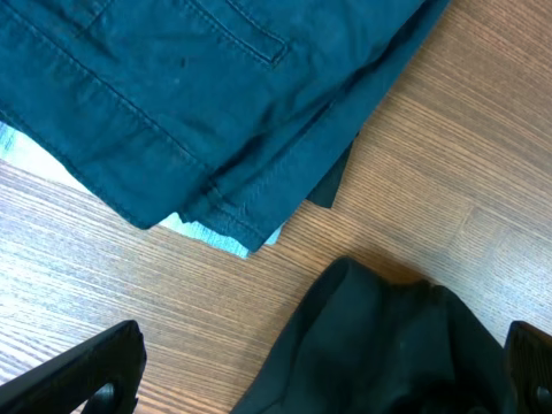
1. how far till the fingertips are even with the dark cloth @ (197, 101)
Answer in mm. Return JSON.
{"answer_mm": 94}
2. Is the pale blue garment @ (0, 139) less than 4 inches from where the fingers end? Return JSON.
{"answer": false}
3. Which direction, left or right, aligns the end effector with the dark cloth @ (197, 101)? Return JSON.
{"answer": "left"}
